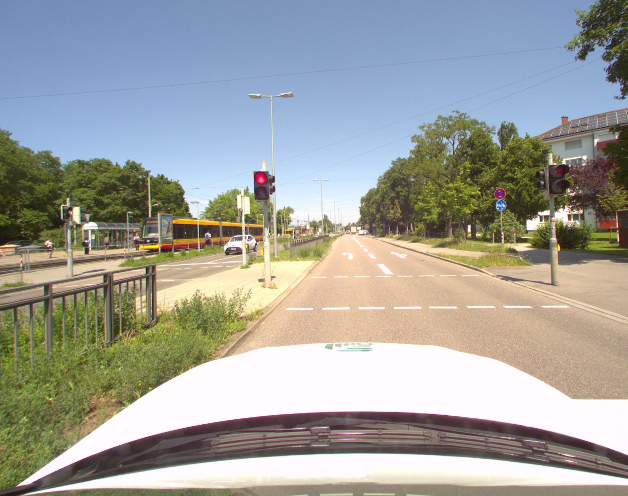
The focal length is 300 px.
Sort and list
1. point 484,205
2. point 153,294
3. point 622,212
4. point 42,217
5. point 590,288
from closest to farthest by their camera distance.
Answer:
1. point 153,294
2. point 590,288
3. point 622,212
4. point 484,205
5. point 42,217

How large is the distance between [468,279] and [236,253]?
817 inches

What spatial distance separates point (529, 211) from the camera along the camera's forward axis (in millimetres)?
26664

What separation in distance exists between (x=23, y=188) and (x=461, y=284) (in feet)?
283

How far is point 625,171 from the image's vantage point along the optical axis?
11.6 meters

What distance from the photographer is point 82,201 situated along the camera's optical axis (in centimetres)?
5270

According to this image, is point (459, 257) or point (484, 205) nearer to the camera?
point (459, 257)

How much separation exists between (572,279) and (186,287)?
10434 millimetres

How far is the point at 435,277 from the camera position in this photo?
355 inches

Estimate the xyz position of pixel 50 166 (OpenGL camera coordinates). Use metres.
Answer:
(-56.26, 17.64, -70.44)

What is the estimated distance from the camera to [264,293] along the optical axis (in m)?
7.33

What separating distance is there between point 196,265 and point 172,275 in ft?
13.5

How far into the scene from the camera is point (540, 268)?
940cm

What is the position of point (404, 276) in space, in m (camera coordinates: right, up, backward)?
(2.97, -0.91, -9.46)

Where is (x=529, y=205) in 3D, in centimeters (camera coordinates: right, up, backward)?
(1988, 378, -2545)

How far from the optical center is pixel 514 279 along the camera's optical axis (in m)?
8.19

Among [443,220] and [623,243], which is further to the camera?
[443,220]

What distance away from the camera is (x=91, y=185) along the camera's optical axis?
180ft

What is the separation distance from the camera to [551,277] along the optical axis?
7159 mm

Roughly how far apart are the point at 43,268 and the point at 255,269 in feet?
44.5

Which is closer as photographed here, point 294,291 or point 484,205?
point 294,291

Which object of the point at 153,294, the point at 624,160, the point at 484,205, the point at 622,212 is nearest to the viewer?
the point at 153,294

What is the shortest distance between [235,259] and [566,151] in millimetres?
48888
